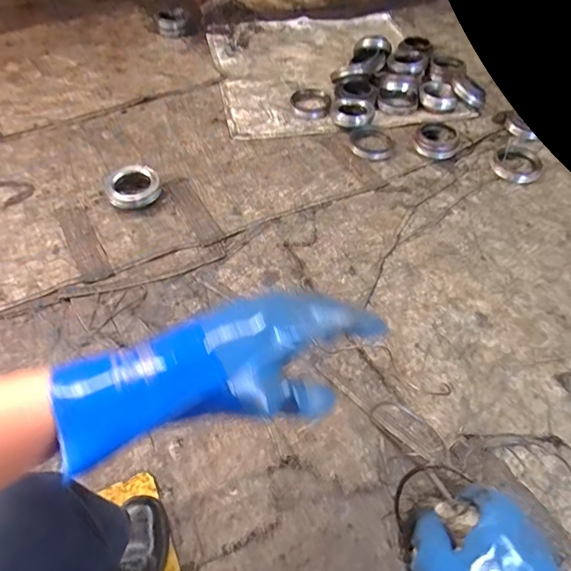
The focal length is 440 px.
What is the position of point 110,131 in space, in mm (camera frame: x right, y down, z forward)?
(-571, -504, 1431)

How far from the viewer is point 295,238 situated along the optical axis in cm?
119.3

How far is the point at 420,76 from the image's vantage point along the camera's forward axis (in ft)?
5.49

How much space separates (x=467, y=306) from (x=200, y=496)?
0.76 m

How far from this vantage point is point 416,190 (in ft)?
4.42

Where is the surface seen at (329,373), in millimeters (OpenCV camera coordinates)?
(98, 198, 987)

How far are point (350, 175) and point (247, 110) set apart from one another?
0.47 metres

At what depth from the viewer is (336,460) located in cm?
86.4

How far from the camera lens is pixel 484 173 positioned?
4.639 feet

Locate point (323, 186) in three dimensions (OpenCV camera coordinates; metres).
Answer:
(0.116, -0.302, 1.344)

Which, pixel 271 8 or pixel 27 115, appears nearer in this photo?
pixel 27 115

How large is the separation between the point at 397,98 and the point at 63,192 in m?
1.18

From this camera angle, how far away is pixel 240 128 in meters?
1.48

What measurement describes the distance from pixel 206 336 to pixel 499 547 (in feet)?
0.86

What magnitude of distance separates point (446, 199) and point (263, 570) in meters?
1.08

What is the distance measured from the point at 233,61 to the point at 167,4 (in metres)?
0.69

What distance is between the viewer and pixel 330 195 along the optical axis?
1327 millimetres

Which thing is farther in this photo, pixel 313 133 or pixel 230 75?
pixel 230 75

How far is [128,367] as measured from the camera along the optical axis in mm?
301

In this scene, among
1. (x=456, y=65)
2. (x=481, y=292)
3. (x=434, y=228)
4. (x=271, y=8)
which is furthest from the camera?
(x=271, y=8)

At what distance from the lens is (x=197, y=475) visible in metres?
0.83

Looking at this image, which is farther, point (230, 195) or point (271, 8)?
point (271, 8)

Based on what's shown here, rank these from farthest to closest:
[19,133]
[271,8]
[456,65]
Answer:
[271,8]
[456,65]
[19,133]
